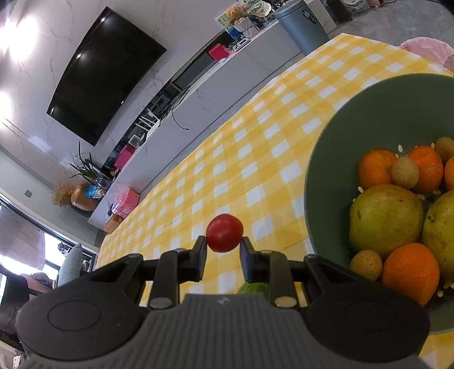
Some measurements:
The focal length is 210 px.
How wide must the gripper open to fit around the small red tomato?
approximately 26 millimeters

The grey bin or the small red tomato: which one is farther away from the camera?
the grey bin

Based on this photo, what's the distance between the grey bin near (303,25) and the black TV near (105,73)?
approximately 1552 millimeters

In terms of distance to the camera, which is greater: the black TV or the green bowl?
the black TV

